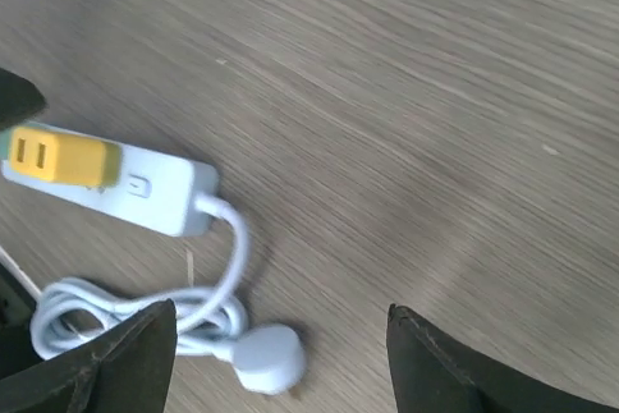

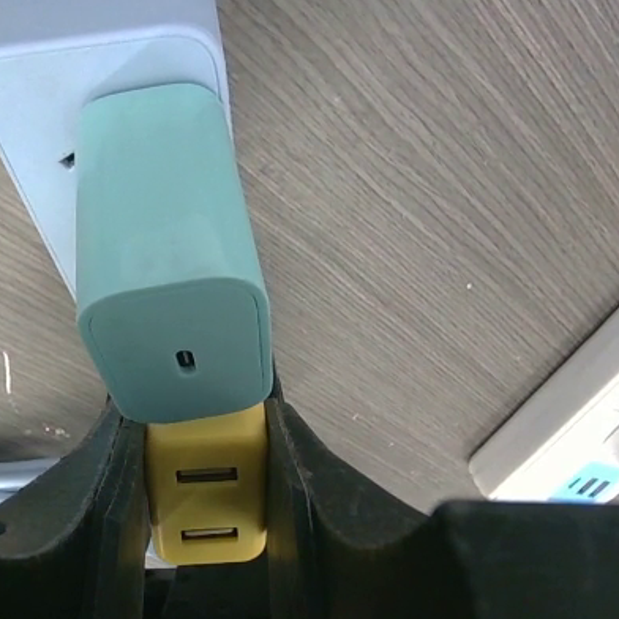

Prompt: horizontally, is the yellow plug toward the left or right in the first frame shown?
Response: left

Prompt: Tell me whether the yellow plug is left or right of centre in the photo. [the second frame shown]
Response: left

